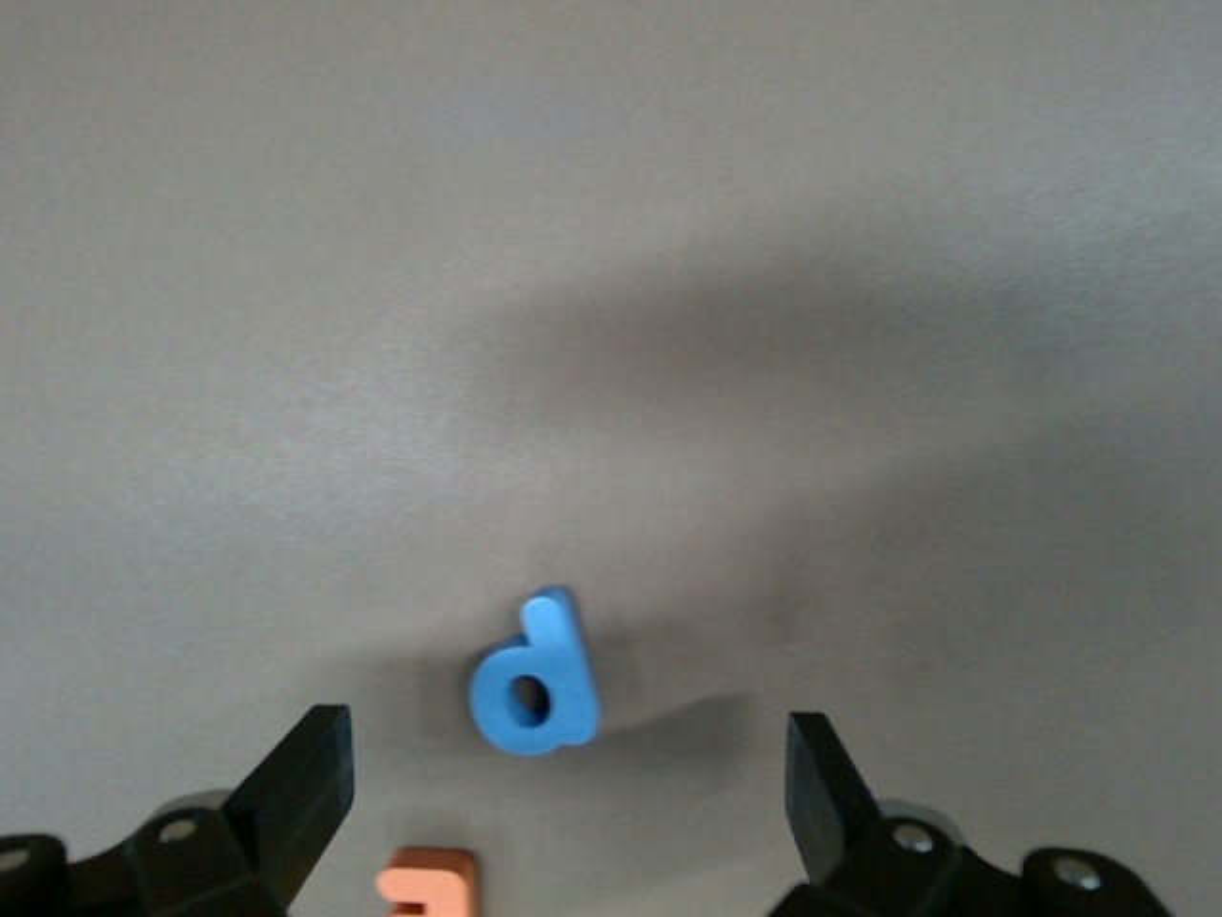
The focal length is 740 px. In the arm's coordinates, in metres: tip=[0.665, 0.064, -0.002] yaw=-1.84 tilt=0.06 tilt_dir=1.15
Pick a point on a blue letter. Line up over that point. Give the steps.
Blue letter: pixel (548, 654)
Going straight down, the gripper lands at: (570, 746)
Error right in the image ≈ -0.003 m
Error up in the image ≈ 0.023 m
Image right, in the arm's axes = (cos(yaw), sin(yaw)) = (cos(-1.84), sin(-1.84)) = (-0.266, -0.964)
Image up, in the arm's axes = (-sin(yaw), cos(yaw)) = (0.964, -0.266)
Move = error right × image right + error up × image up = -0.003 × (-0.266, -0.964) + 0.023 × (0.964, -0.266) = (0.023, -0.003) m
New position = tip + move = (0.665, 0.064) + (0.023, -0.003) = (0.688, 0.061) m
Distance to move = √(0.023² + (-0.003)²) = 0.023 m
Lined up before the move (within 0.02 m)? 0.023 ≥ 0.02, so no
